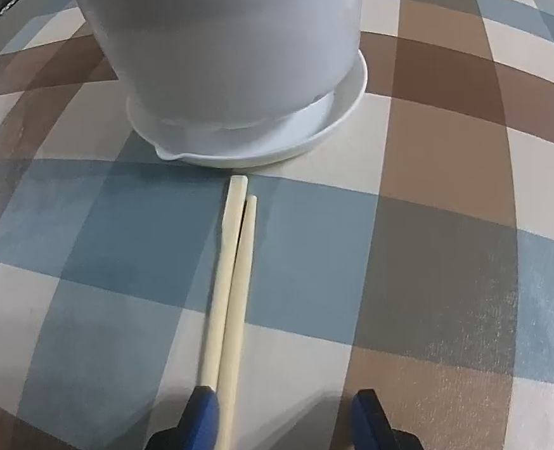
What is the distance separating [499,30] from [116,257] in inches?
11.19

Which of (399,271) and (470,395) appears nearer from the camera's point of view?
(470,395)

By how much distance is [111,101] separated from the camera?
20.6cm

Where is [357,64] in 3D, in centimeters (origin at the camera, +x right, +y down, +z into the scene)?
(3.7, -7.7, 17.1)

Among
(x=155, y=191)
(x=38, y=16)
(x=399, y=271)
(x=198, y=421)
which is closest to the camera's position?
(x=198, y=421)

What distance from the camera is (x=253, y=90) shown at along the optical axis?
128 millimetres

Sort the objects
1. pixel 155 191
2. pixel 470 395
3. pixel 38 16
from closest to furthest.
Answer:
pixel 470 395, pixel 155 191, pixel 38 16

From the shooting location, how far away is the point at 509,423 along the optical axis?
0.106 m

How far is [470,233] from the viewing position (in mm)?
145

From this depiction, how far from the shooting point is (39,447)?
0.376 feet

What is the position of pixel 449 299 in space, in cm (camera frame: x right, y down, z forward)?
(6.3, 2.6, 13.2)

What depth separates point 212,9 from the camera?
0.098 m

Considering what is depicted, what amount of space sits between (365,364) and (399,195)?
0.071 metres

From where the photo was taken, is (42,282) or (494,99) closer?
(42,282)

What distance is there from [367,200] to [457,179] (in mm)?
43

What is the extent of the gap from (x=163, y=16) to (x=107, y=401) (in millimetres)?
130

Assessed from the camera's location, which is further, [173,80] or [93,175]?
[93,175]

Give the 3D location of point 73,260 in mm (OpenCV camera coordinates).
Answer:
(-89, 12, 154)

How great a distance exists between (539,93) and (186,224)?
213mm

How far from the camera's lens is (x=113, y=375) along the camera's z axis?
0.128 meters

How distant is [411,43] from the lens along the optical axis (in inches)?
8.35

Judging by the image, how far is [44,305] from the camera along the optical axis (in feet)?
0.476

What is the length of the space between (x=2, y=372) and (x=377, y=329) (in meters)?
0.158
